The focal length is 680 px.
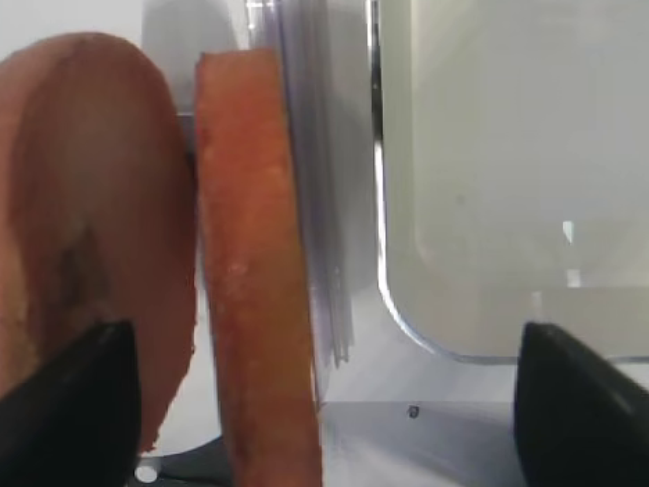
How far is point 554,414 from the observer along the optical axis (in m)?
0.10

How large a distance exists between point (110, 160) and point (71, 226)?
0.82 inches

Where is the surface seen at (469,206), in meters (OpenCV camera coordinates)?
(0.043, -0.011, 0.200)

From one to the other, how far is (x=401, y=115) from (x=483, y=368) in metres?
0.09

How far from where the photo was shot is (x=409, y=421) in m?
0.51

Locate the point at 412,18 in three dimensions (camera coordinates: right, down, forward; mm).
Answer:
(23, -60, 177)

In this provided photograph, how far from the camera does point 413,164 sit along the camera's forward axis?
0.20m

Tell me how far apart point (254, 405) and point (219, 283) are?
20 mm

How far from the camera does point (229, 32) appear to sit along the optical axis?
0.600 ft

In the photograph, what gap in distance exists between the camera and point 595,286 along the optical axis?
207 millimetres

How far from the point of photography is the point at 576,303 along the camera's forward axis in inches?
8.05

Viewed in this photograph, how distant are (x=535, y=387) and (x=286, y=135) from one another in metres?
0.06

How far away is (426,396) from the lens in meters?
0.23

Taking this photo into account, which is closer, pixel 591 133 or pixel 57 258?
pixel 57 258

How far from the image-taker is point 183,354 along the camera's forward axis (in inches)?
6.96

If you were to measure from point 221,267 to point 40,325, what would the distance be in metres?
0.03

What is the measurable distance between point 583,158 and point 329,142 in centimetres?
7.1

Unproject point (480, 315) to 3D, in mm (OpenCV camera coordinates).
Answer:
(46, 21, 204)

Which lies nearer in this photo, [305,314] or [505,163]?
[305,314]

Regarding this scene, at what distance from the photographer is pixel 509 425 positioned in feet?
1.65

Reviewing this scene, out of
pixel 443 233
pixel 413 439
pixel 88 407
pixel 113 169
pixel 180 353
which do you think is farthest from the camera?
pixel 413 439

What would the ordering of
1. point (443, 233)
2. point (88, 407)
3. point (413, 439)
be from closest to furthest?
point (88, 407), point (443, 233), point (413, 439)

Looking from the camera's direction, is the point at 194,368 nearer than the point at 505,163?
No
